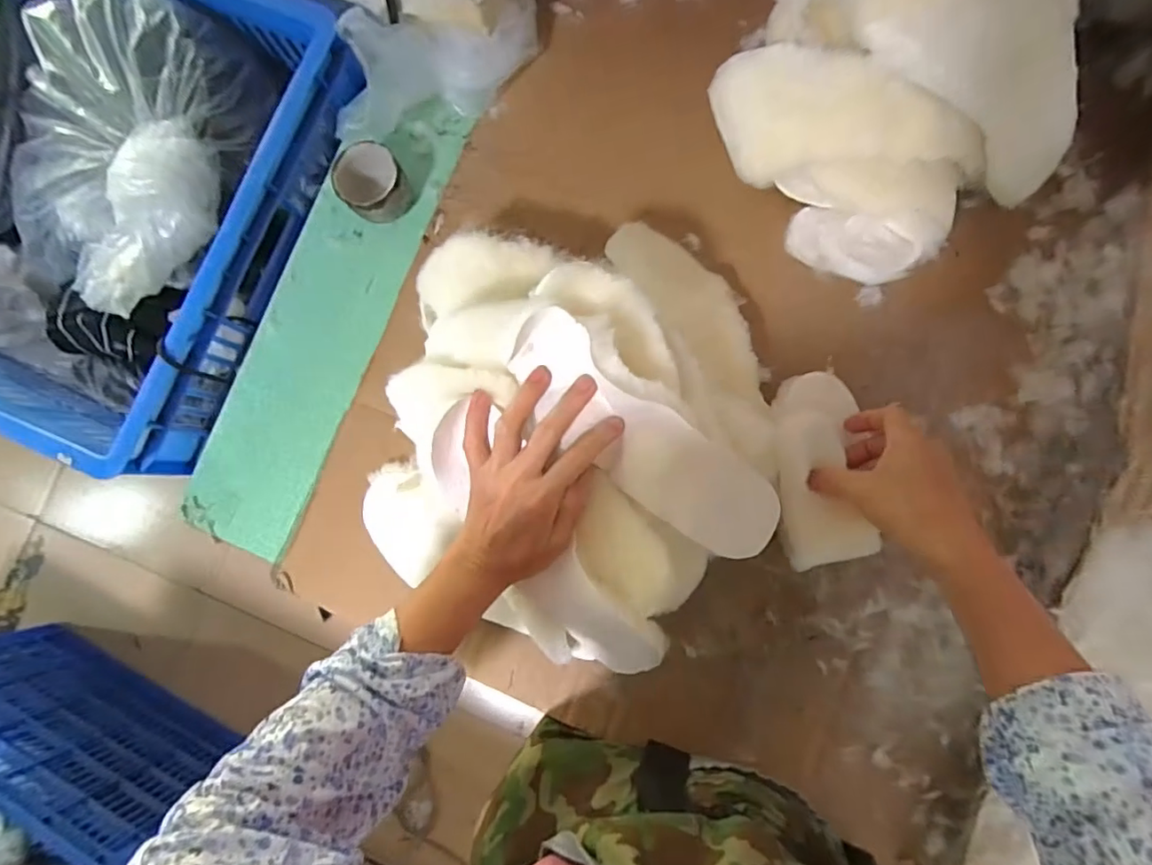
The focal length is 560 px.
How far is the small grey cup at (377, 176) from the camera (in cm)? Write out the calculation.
Edge pixels: (348, 146), (393, 220)
True size ≈ 8.4 cm
Size in the image = √((393 − 348)² + (220 − 146)²) = 87 px
Depth = focal length × true size ÷ size in the image = 560 × 8.4 ÷ 87 = 54.1 cm
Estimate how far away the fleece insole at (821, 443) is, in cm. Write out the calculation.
Edge pixels: (802, 374), (835, 562)
True size ≈ 15.2 cm
Size in the image = √((835 − 802)² + (562 − 374)²) = 191 px
Depth = focal length × true size ÷ size in the image = 560 × 15.2 ÷ 191 = 44.6 cm
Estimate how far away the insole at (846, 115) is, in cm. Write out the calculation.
Edge pixels: (718, 131), (976, 124)
True size ≈ 20.5 cm
Size in the image = √((976 − 718)² + (131 − 124)²) = 258 px
Depth = focal length × true size ÷ size in the image = 560 × 20.5 ÷ 258 = 44.5 cm
